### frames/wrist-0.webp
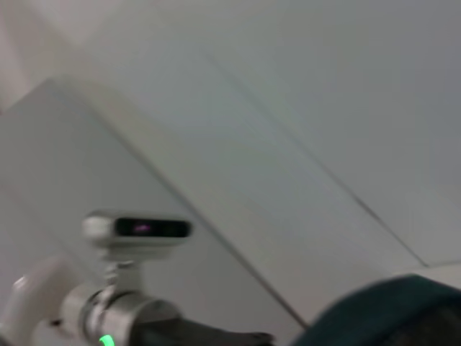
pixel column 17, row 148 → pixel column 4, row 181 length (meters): 0.10
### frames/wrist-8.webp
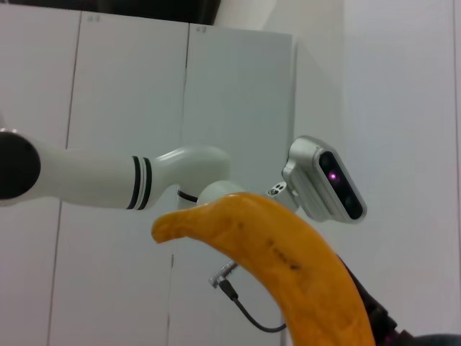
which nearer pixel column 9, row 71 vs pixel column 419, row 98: pixel column 419, row 98
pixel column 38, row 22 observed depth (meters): 1.34
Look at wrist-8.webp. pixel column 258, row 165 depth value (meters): 1.40
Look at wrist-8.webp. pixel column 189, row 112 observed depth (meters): 1.38
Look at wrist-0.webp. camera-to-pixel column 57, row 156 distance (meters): 1.32
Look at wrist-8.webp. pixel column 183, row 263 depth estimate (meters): 1.34
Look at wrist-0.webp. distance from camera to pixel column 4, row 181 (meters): 1.29
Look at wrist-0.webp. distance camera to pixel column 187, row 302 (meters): 1.34
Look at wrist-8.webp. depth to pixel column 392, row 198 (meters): 0.79
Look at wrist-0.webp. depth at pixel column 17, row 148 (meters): 1.30
